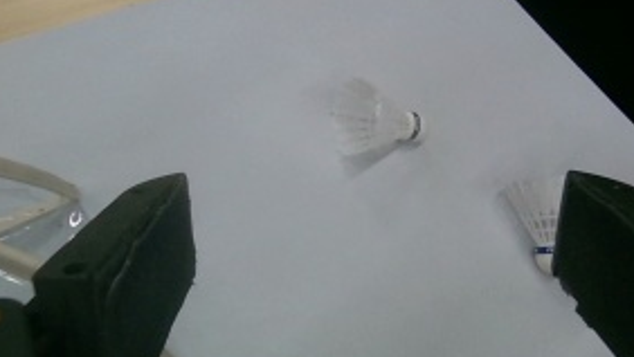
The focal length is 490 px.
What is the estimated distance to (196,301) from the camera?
1.055ft

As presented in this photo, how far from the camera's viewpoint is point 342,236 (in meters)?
0.371

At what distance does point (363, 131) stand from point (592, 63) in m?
0.446

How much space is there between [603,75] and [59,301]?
0.736m

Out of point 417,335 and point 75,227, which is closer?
point 75,227

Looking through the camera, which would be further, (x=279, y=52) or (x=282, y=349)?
(x=279, y=52)

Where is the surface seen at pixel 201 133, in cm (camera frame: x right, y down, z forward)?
(-8.8, -3.4, 37.3)

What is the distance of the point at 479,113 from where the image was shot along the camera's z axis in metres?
0.468

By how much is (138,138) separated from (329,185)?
147 millimetres

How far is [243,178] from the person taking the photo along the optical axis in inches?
14.48

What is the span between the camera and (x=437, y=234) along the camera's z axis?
396 millimetres

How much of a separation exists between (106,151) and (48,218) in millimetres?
60

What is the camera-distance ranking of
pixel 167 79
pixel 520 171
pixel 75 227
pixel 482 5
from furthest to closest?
pixel 482 5 > pixel 520 171 > pixel 167 79 > pixel 75 227

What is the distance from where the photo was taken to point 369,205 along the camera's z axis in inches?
15.34

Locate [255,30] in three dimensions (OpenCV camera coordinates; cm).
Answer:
(-5.4, -13.1, 43.0)

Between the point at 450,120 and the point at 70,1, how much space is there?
13.70 inches

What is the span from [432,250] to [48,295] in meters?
0.351

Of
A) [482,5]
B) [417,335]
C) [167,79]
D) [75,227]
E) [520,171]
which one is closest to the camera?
[75,227]

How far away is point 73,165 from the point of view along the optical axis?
335 mm

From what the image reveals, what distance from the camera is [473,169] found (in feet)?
1.430

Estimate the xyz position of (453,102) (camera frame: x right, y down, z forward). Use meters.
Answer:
(0.130, -0.073, 0.464)

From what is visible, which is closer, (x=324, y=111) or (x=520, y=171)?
(x=324, y=111)

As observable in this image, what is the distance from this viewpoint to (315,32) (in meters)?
0.450
